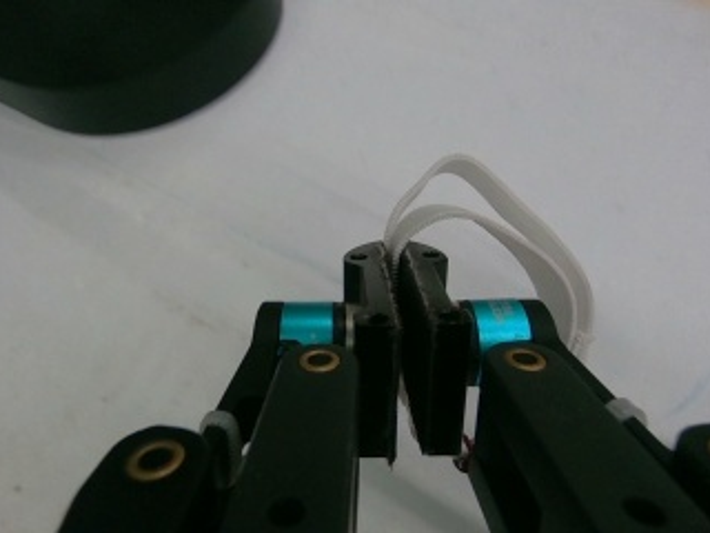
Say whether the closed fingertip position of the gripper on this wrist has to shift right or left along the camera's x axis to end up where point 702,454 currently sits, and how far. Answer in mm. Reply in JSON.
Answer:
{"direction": "right", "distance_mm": 34}

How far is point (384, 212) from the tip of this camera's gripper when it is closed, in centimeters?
8.8

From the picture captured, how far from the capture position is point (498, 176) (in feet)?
0.652

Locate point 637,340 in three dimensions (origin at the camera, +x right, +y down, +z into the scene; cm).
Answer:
(9.8, 2.6, 16.9)

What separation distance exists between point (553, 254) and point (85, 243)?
0.187m

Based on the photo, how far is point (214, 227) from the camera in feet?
0.647

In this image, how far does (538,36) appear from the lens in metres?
0.230

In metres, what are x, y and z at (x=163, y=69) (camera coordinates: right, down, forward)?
(-0.078, -0.080, 0.194)

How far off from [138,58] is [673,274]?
0.842 ft

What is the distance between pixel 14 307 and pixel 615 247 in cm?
23.5

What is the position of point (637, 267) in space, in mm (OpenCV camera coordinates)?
(104, 0, 179)

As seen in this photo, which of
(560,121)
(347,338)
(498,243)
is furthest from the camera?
(560,121)

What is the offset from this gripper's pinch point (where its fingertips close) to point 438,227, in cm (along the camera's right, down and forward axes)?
(2.7, -2.2, 7.8)

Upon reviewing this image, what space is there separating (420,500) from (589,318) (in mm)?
84

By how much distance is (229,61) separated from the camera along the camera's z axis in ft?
0.694

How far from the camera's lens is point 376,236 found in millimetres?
191

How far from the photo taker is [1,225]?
0.204m

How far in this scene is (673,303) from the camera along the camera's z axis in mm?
173

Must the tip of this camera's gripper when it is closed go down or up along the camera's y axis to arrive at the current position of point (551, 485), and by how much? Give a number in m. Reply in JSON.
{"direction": "down", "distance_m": 0.017}

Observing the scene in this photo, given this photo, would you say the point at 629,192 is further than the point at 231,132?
No

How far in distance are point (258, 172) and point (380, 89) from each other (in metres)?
0.069

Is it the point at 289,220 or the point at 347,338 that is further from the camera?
the point at 289,220

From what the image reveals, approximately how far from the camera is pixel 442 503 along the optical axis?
151 mm

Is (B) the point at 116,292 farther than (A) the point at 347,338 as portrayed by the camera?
Yes

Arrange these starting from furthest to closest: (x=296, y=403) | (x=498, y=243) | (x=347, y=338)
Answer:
(x=498, y=243), (x=347, y=338), (x=296, y=403)

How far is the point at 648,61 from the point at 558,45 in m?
0.040

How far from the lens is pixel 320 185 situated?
0.203 metres
